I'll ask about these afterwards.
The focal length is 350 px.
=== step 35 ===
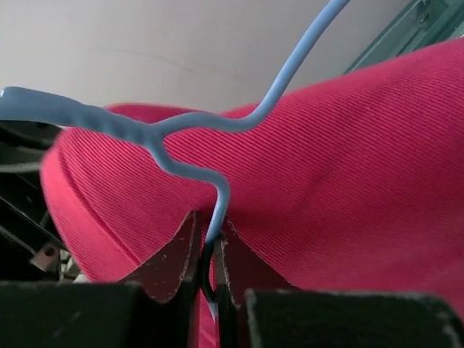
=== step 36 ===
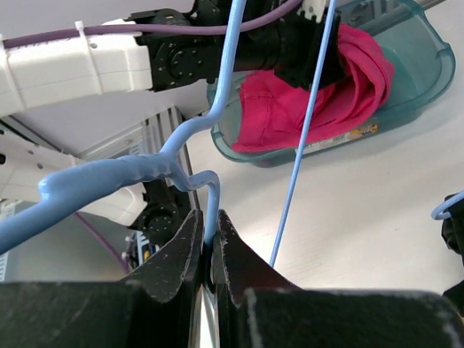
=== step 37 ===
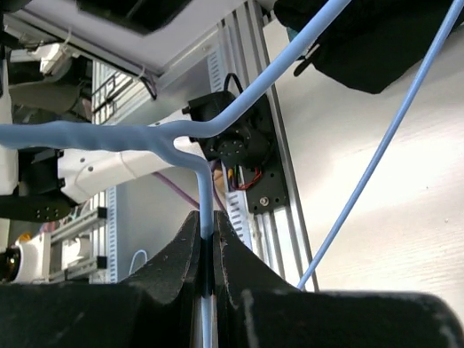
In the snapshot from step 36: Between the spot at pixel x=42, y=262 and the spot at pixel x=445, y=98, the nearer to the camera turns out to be the spot at pixel x=445, y=98.
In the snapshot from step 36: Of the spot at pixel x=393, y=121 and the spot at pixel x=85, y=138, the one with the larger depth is the spot at pixel x=85, y=138.
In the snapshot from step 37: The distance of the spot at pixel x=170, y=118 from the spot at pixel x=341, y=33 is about 22.8 centimetres.
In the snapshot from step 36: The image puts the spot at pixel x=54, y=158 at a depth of 39.1 centimetres.
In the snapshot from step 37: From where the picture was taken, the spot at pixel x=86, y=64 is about 174.2 centimetres away.
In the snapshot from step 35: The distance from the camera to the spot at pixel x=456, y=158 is 14.7 centimetres.
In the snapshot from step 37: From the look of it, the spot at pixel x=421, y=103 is 42.0 centimetres from the camera.
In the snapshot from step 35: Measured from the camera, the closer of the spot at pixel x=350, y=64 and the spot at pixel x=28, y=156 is the spot at pixel x=28, y=156.
